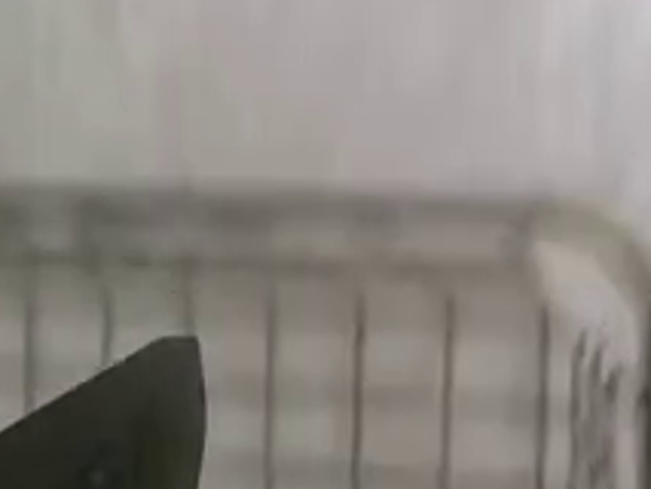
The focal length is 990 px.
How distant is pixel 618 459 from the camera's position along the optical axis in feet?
0.962

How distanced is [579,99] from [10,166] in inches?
7.54

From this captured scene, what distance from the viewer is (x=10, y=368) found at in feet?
1.137

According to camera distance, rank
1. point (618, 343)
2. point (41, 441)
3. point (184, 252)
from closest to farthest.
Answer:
1. point (41, 441)
2. point (618, 343)
3. point (184, 252)

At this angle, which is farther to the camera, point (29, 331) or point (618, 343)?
point (29, 331)

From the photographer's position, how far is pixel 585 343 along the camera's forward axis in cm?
29.5

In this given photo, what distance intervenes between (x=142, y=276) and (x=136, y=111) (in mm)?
55

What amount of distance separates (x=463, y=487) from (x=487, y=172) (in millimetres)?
97

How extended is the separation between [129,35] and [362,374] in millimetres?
135

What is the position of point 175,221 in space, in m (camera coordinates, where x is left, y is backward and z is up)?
(0.049, -0.329, 0.008)

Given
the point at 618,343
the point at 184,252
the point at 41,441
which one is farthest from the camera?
the point at 184,252

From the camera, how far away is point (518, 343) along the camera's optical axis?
30.1 cm

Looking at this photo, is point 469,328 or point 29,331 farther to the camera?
point 29,331

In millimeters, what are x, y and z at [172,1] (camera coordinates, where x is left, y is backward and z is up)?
(50, -327, 80)

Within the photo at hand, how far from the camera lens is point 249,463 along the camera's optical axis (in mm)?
325

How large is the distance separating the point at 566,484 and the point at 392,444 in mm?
54

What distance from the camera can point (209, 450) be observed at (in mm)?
328

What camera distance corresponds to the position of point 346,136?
313 millimetres

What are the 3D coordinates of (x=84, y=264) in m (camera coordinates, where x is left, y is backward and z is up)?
(0.081, -0.339, -0.006)

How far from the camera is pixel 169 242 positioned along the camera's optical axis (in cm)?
33.0

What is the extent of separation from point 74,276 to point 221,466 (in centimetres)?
8.0

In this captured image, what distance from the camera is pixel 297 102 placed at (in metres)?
0.317

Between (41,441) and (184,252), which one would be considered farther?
(184,252)
